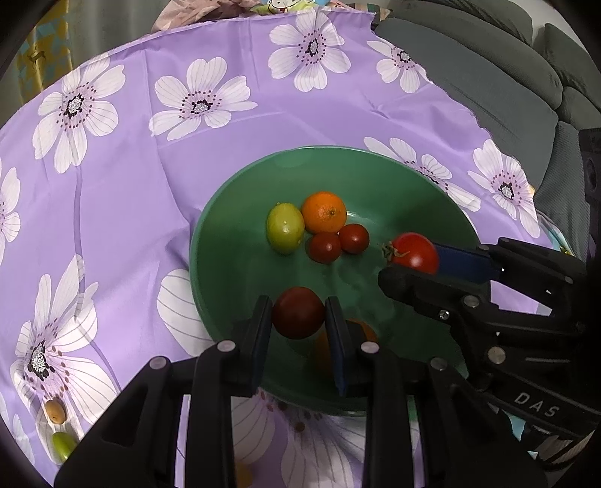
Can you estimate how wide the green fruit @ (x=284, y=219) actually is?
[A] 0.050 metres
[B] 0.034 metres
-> B
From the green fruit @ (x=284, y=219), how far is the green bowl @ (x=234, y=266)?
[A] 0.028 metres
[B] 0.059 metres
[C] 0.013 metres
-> B
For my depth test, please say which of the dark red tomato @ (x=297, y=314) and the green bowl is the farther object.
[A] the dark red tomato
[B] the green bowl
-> B
